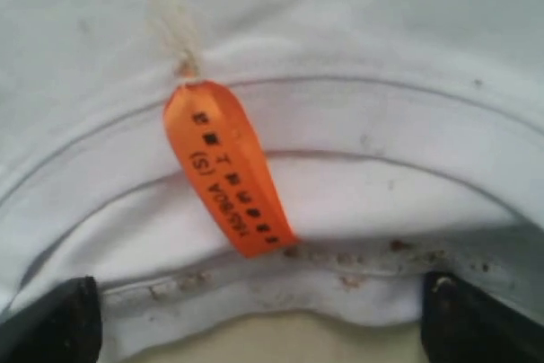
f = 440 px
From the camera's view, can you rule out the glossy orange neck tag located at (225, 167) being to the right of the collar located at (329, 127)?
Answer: yes
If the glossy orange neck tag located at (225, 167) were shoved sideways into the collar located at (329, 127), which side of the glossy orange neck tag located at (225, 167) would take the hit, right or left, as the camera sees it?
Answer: right
